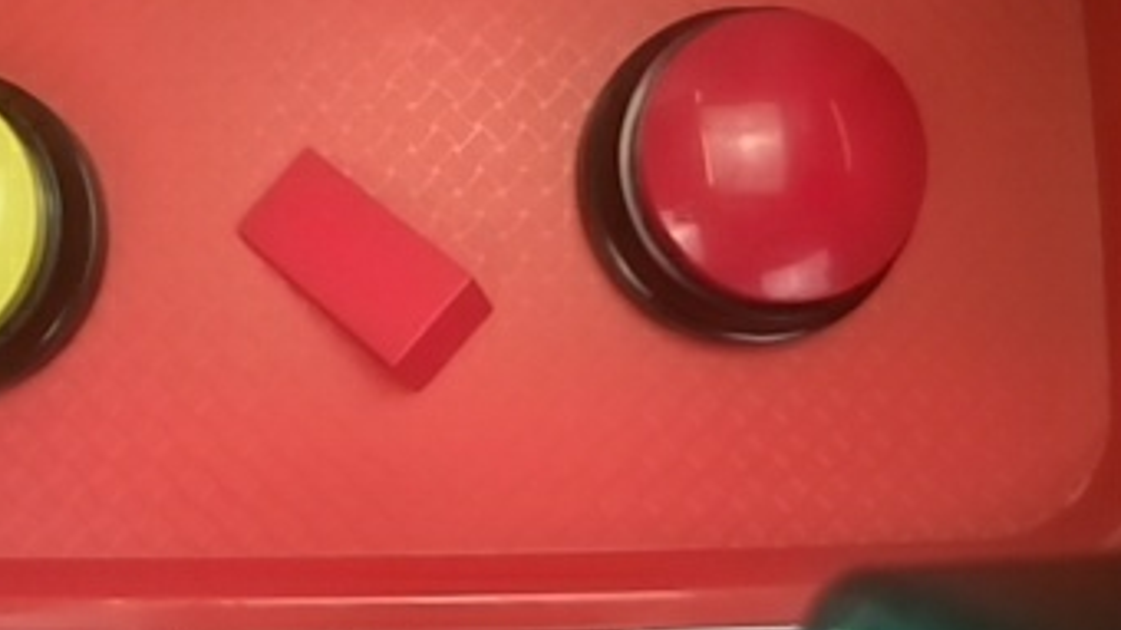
(1) Moving the red wedge horizontally to reach the red button: right or left?
Solution: right
(2) Considering only width, is the red wedge too wide to pass between fingers opened to 50 mm? True or false?
Solution: false
(3) From the camera's view, to reach the red button, which way must the red tray seen at (x=397, y=532) travel horizontally?
Solution: right
(4) Picture-wise, does getting the red tray seen at (x=397, y=532) to the red wedge require moving it down or up?
Solution: up
(5) Looking from the red button in the image, is the red tray seen at (x=397, y=532) up or down?
Solution: down
